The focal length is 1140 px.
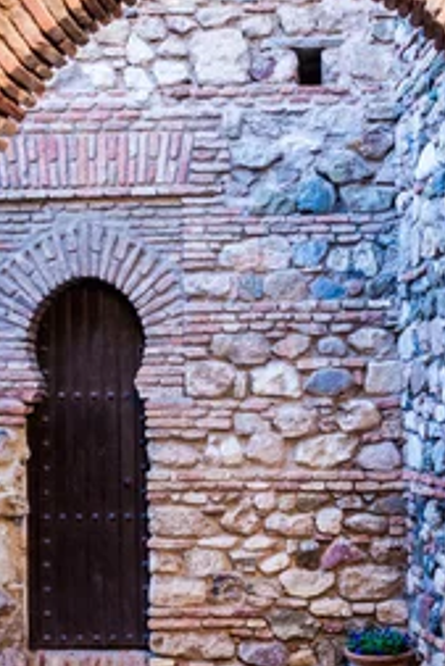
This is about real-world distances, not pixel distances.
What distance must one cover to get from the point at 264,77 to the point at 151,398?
85.6 inches

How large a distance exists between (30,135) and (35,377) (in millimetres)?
1558

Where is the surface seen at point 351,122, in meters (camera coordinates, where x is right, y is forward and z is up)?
(0.82, 7.30, 1.35)

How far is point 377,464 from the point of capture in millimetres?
7208

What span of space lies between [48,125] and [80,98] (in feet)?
0.87

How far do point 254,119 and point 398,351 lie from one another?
1.74 m

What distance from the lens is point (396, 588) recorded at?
716 cm

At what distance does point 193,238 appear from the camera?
7265 mm

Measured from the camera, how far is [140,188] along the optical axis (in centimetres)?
723

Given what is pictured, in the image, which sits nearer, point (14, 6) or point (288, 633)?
point (14, 6)

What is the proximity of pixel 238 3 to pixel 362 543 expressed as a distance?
3.53 meters

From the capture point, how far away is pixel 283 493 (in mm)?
7218

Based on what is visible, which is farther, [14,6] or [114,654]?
[114,654]

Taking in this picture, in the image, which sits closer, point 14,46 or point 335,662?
point 14,46

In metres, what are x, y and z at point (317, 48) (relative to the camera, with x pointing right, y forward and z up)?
(0.61, 7.35, 1.83)

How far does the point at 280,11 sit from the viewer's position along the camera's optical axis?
735cm

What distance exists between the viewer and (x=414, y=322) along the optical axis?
6.84m

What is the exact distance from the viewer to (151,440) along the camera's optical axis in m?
7.25

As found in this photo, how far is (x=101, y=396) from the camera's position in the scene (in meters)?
7.54

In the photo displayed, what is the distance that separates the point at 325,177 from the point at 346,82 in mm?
628

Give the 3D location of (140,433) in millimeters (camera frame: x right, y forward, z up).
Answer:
(-535, 7509, -656)
